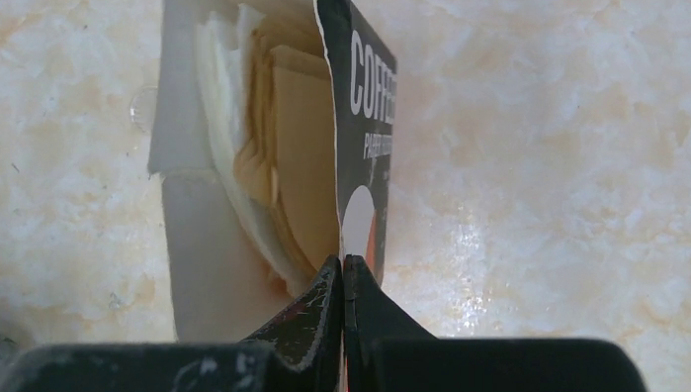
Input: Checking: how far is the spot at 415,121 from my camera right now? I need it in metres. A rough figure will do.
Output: Roughly 0.28 metres.
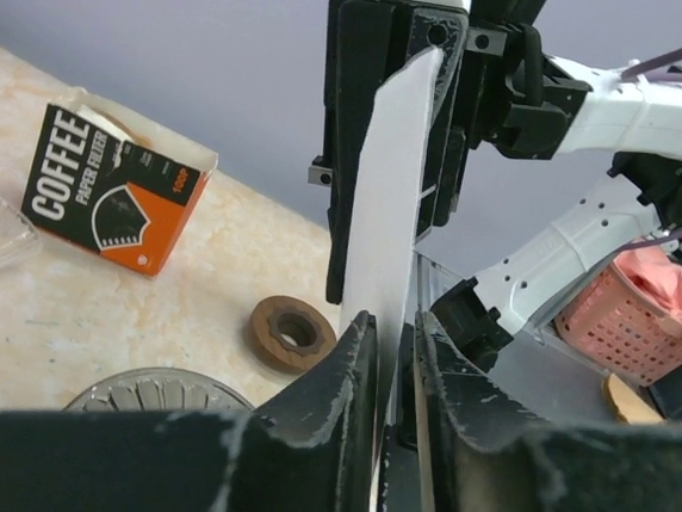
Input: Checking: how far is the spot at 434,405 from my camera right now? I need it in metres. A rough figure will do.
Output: Roughly 0.08 metres.
